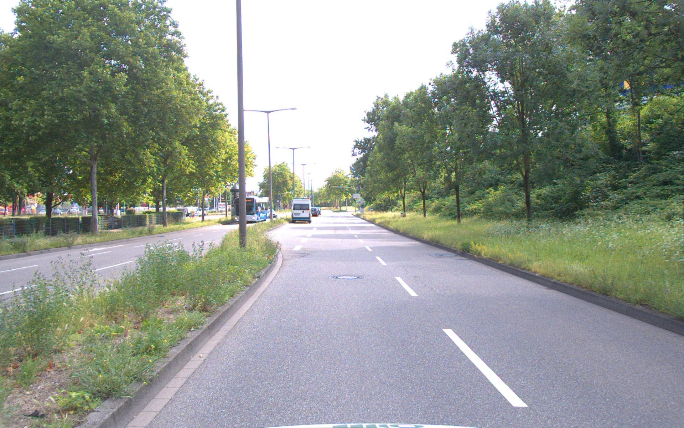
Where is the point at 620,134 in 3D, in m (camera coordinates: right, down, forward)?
(16.42, -4.33, 34.60)

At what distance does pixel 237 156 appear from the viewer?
64230 mm

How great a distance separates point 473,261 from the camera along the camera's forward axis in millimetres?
18066

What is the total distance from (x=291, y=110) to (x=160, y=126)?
18.4 metres

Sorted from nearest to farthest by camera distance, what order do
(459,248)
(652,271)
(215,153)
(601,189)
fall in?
(652,271) → (459,248) → (601,189) → (215,153)

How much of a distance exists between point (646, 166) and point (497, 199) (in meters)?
13.1

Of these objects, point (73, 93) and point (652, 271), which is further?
point (73, 93)

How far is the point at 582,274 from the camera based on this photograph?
1113 centimetres

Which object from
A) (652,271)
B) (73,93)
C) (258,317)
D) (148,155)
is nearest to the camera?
(258,317)

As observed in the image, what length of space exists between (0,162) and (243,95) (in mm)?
26073

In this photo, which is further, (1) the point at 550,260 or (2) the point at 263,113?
(2) the point at 263,113

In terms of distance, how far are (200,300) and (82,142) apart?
1369 inches

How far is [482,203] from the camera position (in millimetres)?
40339

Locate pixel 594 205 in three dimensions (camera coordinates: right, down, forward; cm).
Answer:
(1206, -22, 2817)

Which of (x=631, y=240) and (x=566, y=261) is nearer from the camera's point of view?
(x=566, y=261)

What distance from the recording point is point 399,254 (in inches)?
811

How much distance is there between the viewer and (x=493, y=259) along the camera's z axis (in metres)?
16.6

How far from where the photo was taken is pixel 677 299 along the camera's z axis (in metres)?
8.19

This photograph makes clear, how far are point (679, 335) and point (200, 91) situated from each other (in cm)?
5026

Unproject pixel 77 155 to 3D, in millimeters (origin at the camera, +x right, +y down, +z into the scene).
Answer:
(-16027, -3110, 34094)

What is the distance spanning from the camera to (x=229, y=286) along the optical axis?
9331 millimetres

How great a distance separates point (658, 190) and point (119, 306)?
22.3m

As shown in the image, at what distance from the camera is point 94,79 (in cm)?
3083
